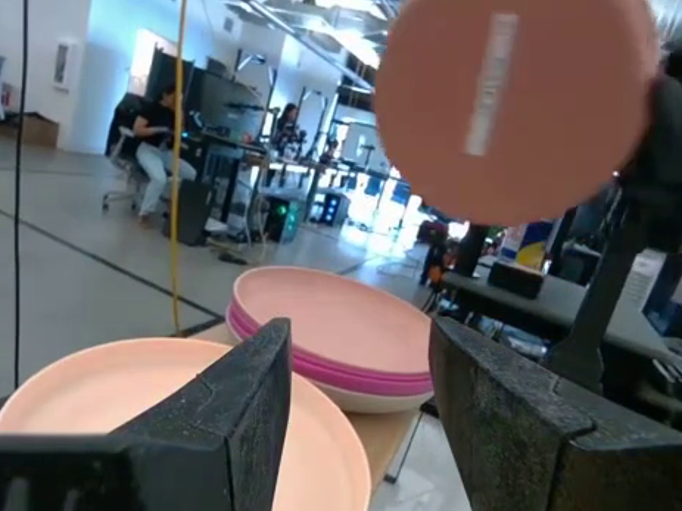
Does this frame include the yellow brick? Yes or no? No.
Looking at this photo, is the spot at [139, 254] or the spot at [2, 330] farther from where the picture was taken? That would be the spot at [139, 254].
Find a plate. Give the pixel, then the depth in m. [516, 103], 0.31 m
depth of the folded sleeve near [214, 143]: I don't see a folded sleeve.
The spot at [531, 120] — depth? Estimated at 0.31 m.
